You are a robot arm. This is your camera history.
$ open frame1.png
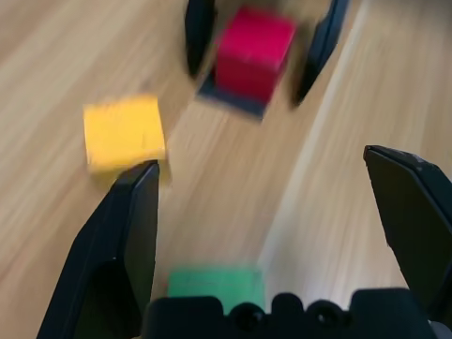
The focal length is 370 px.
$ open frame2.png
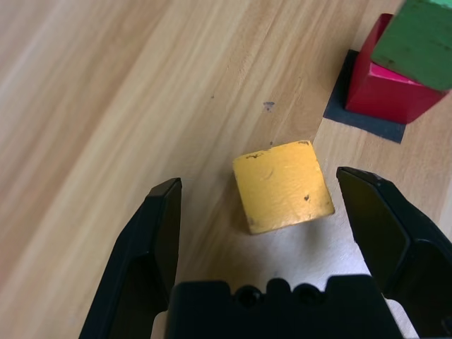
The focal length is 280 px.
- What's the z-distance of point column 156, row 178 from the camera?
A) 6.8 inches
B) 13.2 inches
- A
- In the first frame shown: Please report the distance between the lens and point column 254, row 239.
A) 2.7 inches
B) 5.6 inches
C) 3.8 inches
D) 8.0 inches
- D
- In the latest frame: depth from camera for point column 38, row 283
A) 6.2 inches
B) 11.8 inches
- A
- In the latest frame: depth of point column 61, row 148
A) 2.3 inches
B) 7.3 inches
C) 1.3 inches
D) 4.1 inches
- B
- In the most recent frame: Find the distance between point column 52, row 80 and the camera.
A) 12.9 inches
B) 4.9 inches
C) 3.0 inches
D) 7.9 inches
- D
